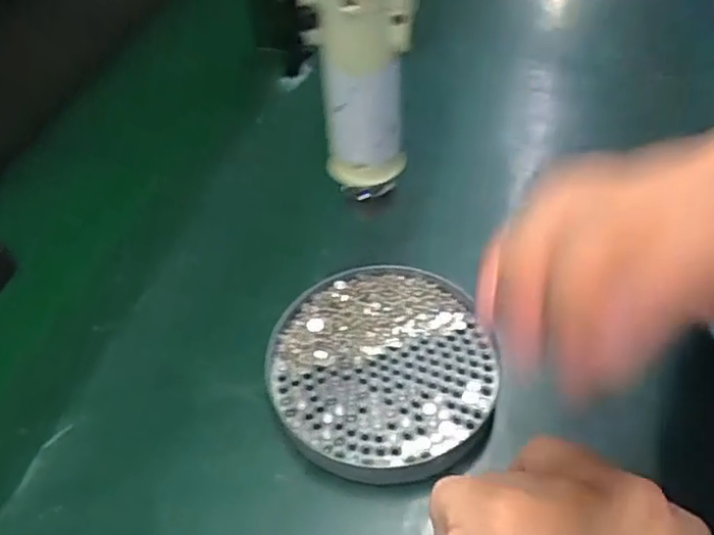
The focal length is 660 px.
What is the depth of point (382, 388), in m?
0.32
